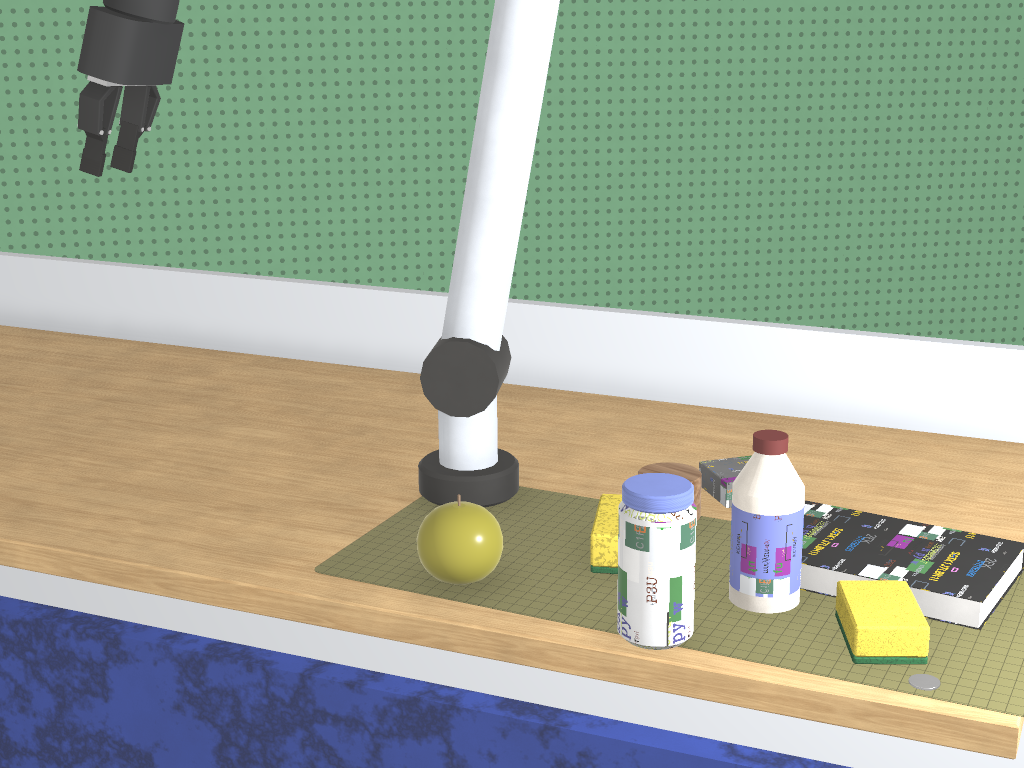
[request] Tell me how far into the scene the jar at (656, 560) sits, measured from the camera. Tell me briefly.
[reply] About 1.22 meters.
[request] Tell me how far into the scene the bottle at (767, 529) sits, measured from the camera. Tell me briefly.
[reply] About 1.29 meters.
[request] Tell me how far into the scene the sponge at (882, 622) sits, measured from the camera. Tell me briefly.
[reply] About 1.22 meters.
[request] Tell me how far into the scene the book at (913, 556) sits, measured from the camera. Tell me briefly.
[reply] About 1.36 meters.
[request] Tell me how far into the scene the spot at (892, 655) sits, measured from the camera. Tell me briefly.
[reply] About 1.22 meters.
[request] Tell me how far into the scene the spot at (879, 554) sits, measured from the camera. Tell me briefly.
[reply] About 1.37 meters.
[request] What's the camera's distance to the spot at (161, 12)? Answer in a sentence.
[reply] It's 1.49 meters away.
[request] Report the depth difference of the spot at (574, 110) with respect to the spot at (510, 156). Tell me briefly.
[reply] About 2.28 meters further away.
